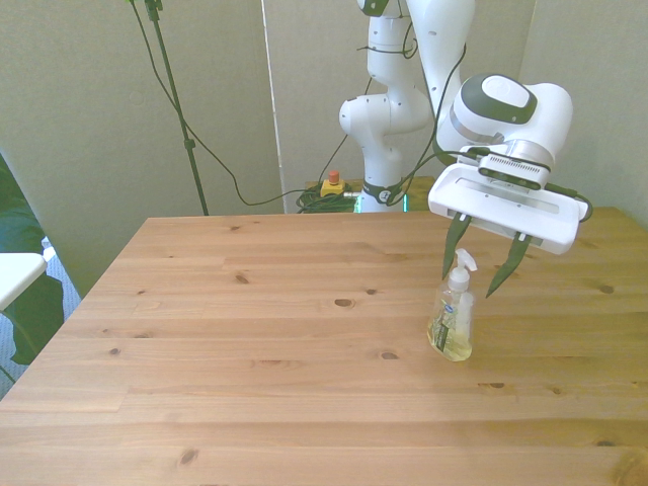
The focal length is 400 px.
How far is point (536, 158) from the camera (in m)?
0.549
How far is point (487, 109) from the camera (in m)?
0.571
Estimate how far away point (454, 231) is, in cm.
56.1
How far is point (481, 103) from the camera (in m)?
0.572
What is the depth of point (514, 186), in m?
0.558
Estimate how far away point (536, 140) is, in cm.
56.0
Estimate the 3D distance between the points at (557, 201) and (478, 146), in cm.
15.3
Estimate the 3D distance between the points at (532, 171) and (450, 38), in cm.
30.2
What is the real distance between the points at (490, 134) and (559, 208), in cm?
15.0
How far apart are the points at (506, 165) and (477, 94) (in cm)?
11.2
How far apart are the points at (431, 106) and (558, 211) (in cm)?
31.4
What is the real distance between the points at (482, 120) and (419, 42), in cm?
23.2
